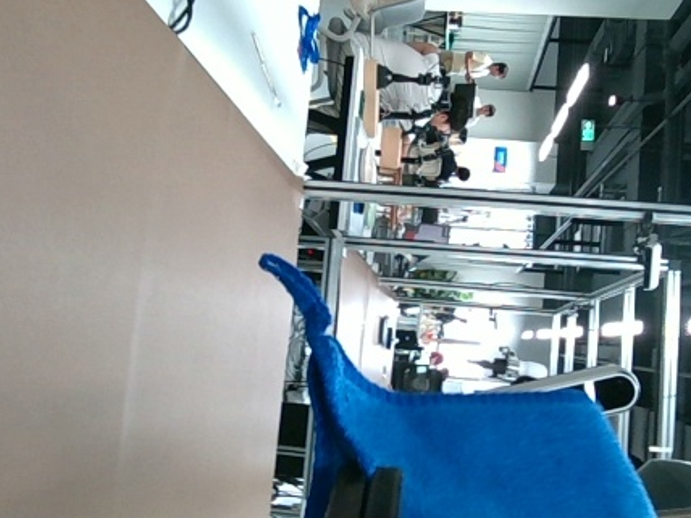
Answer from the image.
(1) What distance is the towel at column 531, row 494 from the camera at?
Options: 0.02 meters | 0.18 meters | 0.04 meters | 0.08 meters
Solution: 0.18 meters
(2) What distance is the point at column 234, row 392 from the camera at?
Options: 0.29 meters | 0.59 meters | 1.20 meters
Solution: 1.20 meters
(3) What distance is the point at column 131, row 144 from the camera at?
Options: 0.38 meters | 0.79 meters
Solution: 0.79 meters
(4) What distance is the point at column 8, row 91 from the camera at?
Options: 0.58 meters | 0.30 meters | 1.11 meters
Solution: 0.58 meters
